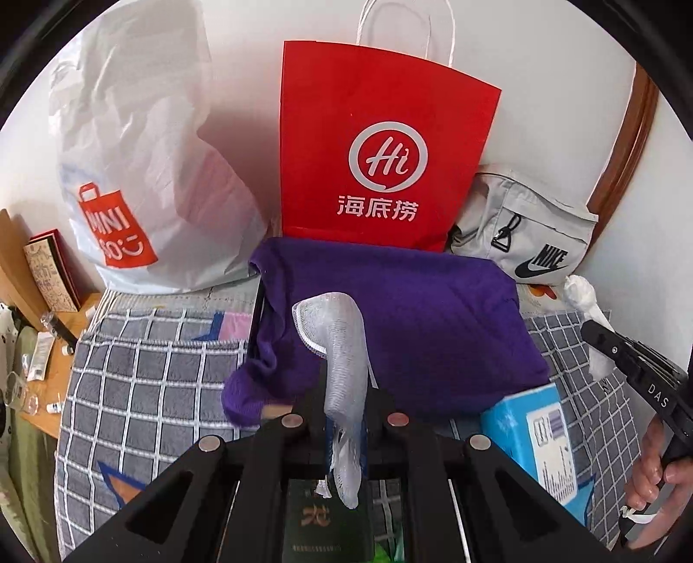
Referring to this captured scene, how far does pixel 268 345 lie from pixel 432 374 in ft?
0.565

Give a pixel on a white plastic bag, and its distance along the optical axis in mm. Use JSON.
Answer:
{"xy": [143, 173], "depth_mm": 145}

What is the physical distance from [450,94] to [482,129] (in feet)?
0.189

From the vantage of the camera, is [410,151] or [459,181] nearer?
[410,151]

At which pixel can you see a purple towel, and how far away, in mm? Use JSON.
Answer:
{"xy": [412, 321], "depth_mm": 311}

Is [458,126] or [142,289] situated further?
[142,289]

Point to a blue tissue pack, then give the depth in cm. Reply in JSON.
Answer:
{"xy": [542, 438], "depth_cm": 17.5}

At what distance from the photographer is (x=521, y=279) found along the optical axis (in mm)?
381

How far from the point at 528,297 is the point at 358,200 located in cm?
34.1

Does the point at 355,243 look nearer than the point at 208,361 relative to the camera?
No

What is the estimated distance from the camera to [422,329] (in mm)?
305

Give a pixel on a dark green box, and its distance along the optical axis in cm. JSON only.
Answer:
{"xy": [325, 524], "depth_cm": 12.7}

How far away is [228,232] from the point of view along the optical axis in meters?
0.258

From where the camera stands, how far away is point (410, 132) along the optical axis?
0.735 ft

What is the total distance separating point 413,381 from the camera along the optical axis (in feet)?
0.859

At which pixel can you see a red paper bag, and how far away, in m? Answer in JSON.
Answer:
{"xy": [381, 143], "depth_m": 0.234}

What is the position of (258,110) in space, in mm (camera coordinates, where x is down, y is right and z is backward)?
(-253, -111, -274)

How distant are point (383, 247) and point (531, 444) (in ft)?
0.947

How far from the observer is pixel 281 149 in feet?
0.775

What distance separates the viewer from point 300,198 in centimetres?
28.7

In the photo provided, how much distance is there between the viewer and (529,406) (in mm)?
196

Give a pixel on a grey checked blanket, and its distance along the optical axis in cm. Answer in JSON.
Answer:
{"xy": [143, 390], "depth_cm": 21.1}

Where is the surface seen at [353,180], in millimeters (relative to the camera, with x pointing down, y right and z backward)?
(-130, 13, -269)
